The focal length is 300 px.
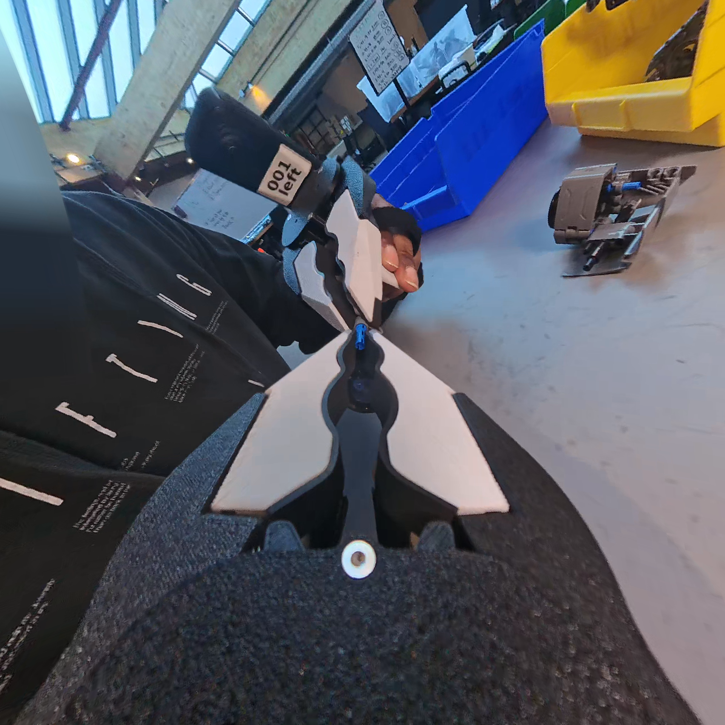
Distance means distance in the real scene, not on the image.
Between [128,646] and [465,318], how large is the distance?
26.7 centimetres

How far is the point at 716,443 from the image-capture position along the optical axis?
0.116 metres

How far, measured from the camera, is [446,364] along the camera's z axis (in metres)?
0.242

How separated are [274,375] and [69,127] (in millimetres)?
6594

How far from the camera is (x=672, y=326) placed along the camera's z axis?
153 millimetres

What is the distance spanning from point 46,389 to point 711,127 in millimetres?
465

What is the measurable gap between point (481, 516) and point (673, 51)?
0.415 m

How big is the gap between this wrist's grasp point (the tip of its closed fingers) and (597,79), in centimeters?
41.3

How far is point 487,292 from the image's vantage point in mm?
270

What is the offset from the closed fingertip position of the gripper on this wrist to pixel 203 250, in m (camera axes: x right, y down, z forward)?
(-0.199, -0.126, 0.229)

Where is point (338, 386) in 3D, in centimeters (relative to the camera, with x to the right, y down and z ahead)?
(-0.8, 0.8, 10.0)

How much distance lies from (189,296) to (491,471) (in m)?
0.333

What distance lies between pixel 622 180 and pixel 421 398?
23.4 centimetres

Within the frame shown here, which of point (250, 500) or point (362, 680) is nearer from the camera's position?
point (362, 680)

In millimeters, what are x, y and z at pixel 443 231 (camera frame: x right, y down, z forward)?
(113, -184, 426)

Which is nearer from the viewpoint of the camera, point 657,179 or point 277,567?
point 277,567

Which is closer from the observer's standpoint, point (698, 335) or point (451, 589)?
point (451, 589)

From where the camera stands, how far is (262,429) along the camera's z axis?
81 millimetres

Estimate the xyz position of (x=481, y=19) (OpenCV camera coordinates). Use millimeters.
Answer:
(1754, -5067, 4492)

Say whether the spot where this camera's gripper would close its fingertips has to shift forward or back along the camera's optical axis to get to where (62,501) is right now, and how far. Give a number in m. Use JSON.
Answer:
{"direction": "forward", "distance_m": 0.020}

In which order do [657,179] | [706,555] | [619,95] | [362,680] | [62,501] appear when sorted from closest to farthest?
[362,680], [706,555], [62,501], [657,179], [619,95]

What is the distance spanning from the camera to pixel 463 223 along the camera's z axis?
1.309ft

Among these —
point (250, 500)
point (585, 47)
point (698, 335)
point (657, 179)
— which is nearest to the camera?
point (250, 500)

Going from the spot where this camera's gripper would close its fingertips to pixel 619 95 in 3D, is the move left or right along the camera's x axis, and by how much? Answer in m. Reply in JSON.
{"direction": "right", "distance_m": 0.198}

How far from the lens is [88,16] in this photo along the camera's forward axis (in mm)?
3690

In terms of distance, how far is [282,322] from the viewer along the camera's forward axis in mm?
426

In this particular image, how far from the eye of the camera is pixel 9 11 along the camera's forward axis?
321.8 centimetres
